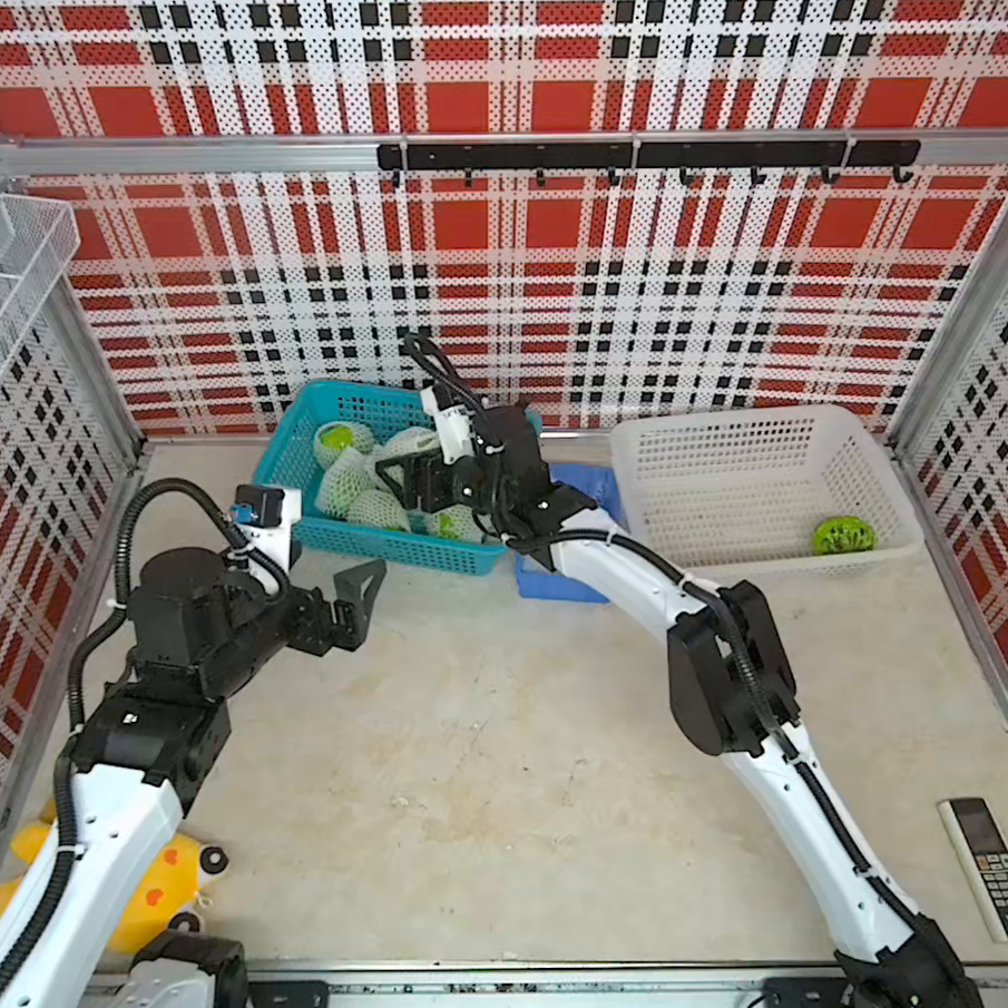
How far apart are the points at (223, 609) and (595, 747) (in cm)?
49.4
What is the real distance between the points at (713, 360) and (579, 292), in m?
0.239
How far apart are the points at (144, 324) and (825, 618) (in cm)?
97.9
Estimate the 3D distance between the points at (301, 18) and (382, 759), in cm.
78.3
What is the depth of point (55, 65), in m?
0.855
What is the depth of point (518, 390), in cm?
124.2
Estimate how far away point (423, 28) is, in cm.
83.0
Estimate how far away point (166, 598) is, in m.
0.550
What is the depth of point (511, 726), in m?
0.954
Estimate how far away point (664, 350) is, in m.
1.182
